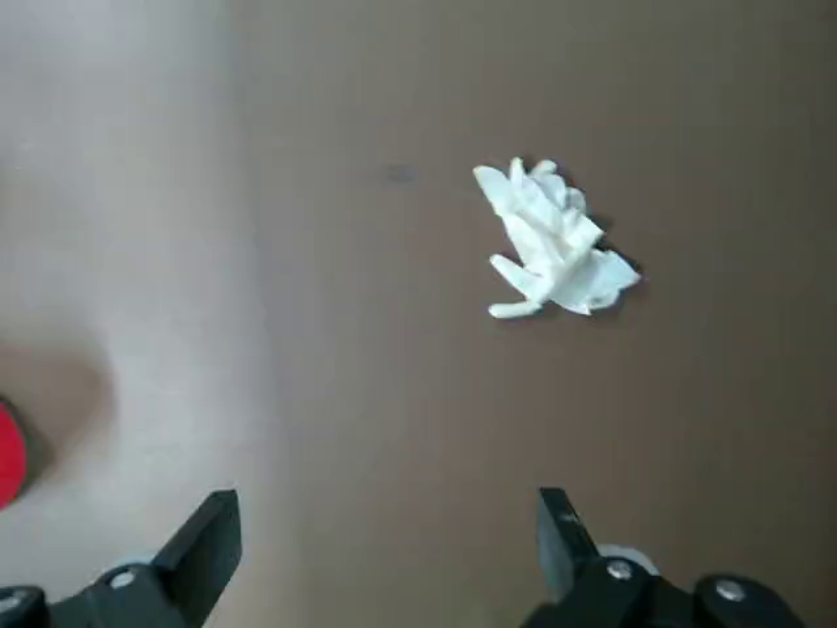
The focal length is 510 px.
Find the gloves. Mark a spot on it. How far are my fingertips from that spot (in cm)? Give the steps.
Where the fingertips would meet: at (392, 493), depth ≈ 15.6 cm
Gloves: at (557, 245), depth ≈ 56.7 cm
Ahead = object depth - fingertip depth = 56.7 - 15.6 = 41.1 cm
Right of the fingertips ≈ 16.3 cm
Down from the fingertips ≈ -13.4 cm
Straight-line distance = sqrt(ahead^2 + right^2 + down^2) = sqrt(41.1^2 + 16.3^2 + (-13.4)^2) = 46.2 cm
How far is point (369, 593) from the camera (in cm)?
64.3
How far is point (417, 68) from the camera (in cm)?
56.2
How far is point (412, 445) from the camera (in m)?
0.62
